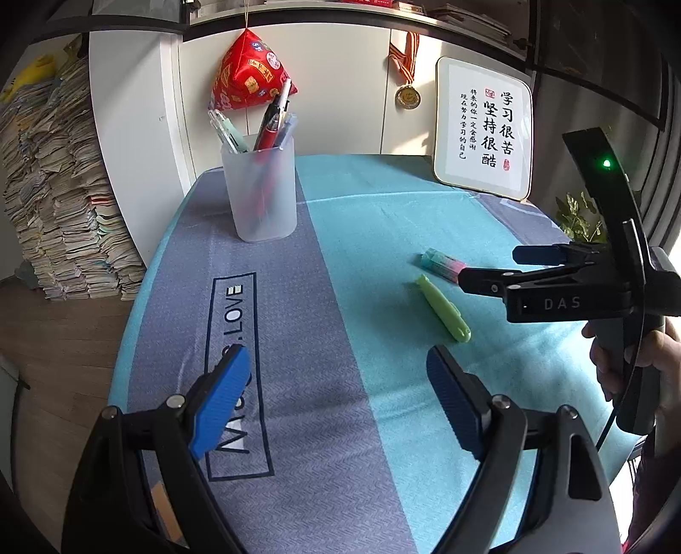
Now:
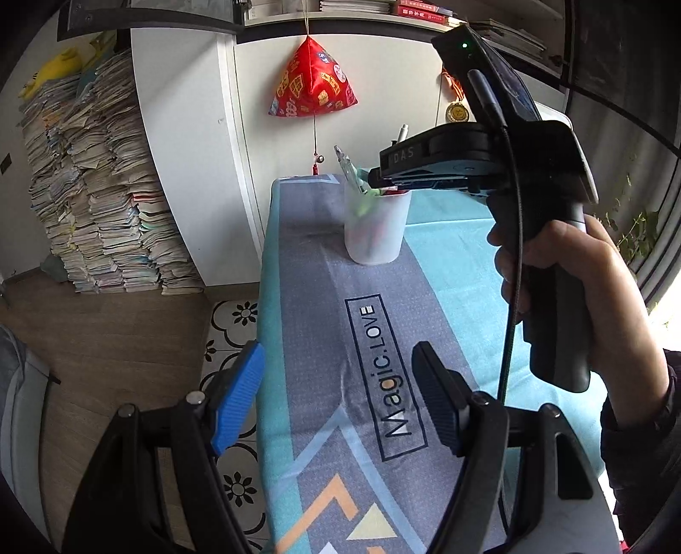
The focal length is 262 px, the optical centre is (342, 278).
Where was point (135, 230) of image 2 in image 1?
[93, 234]
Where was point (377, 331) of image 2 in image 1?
[237, 314]
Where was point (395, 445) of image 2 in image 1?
[225, 464]
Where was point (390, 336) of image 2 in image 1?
[251, 321]
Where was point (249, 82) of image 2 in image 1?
[191, 79]
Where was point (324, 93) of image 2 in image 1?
[251, 79]
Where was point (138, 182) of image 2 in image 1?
[95, 185]
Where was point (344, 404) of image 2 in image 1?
hidden
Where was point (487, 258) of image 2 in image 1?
[415, 232]
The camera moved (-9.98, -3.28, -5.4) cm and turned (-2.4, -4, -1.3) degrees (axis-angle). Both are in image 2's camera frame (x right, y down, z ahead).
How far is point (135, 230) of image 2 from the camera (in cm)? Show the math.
In image 1: (93, 234)
Lens distortion: too large to triangulate
Depth ~ 73.2 cm
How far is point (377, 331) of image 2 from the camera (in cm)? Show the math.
In image 1: (237, 314)
Lens distortion: too large to triangulate
Depth ~ 24.6 cm
